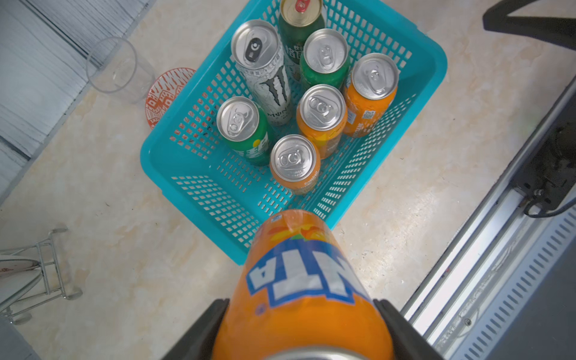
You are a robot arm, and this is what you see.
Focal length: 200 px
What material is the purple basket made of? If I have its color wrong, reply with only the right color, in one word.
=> Teal
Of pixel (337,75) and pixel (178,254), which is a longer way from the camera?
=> pixel (178,254)
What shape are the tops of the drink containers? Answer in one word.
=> Round
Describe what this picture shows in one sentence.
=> A gripper holds an orange can near a teal plastic basket containing several drink cans on a pale, mottled surface, with a clear cup nearby.
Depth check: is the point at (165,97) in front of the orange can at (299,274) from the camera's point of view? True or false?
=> False
